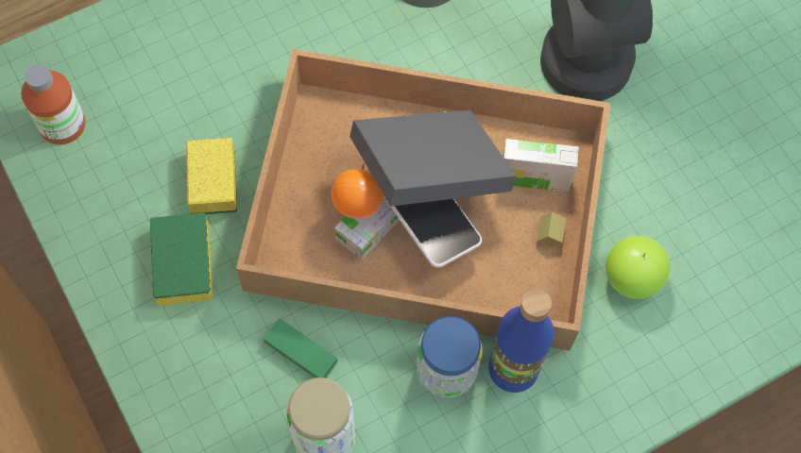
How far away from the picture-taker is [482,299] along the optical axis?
1.49m

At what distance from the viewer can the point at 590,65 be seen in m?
1.56

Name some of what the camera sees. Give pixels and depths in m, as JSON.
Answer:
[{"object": "sponge", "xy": [180, 259], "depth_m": 1.470}, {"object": "jar", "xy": [449, 357], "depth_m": 1.357}]

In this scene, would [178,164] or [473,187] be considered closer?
[473,187]

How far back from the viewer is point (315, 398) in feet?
4.20

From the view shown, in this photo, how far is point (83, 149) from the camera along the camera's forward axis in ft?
5.12

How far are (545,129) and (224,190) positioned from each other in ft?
1.37

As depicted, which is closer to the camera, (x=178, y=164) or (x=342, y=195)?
(x=342, y=195)

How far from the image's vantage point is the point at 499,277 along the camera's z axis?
149.8cm

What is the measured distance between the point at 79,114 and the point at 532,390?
0.66 meters

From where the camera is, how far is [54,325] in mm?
2430

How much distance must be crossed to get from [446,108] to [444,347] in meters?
0.36

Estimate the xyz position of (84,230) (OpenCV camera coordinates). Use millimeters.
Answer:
(-390, 5, 1517)

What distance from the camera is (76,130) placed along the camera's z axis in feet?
5.09

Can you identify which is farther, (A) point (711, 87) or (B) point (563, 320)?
(A) point (711, 87)

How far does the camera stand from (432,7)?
65.03 inches

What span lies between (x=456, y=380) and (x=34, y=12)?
0.99 metres

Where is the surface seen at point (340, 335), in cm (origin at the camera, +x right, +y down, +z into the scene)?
(-7.2, 13.0, 146.9)
